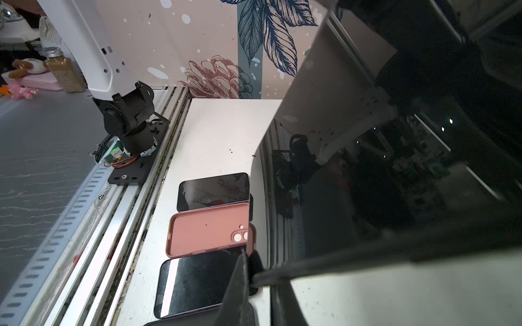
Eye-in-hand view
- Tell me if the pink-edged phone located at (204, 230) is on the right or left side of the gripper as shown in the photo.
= left
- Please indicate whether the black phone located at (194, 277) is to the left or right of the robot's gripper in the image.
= left
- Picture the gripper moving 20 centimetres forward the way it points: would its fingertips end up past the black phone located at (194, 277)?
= Yep
